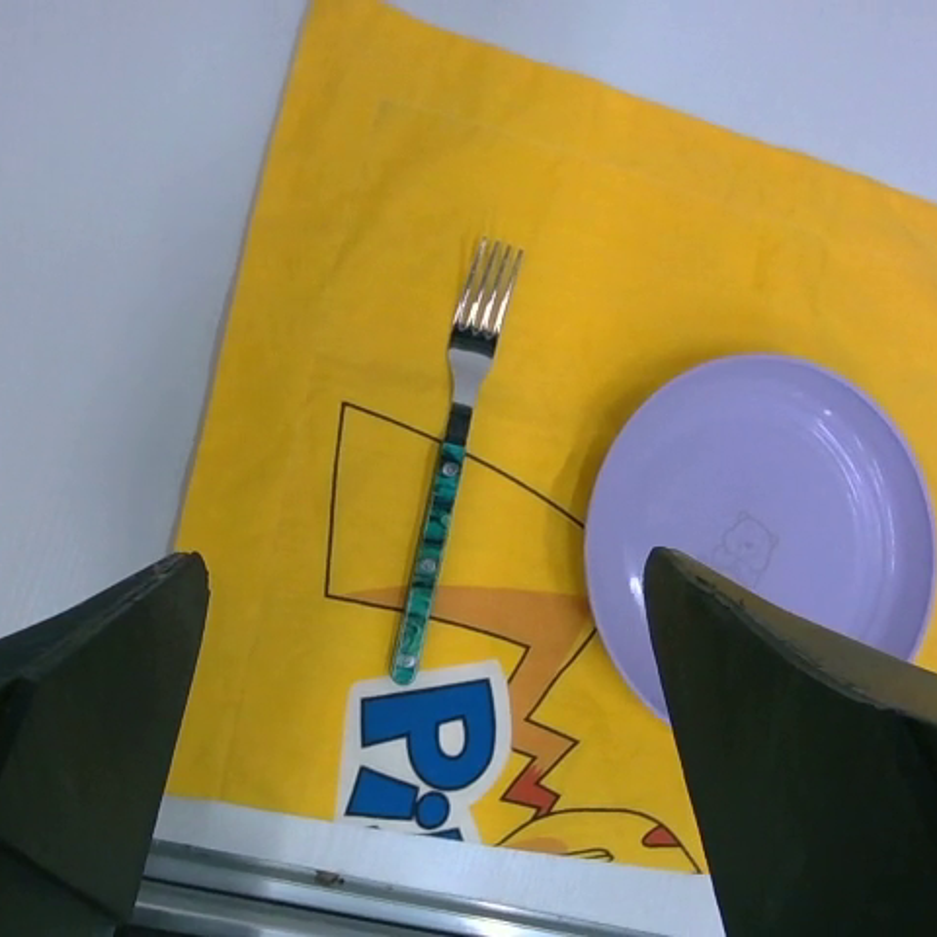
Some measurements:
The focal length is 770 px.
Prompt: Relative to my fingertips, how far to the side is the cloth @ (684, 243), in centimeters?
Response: right 13.6 cm

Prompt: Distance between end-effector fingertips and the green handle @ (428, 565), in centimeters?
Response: ~20.9 cm

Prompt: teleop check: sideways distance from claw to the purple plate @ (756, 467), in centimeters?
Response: right 17.5 cm

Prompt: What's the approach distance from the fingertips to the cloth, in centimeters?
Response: ~26.8 cm

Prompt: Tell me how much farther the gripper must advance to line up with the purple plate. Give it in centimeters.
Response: ~17.8 cm

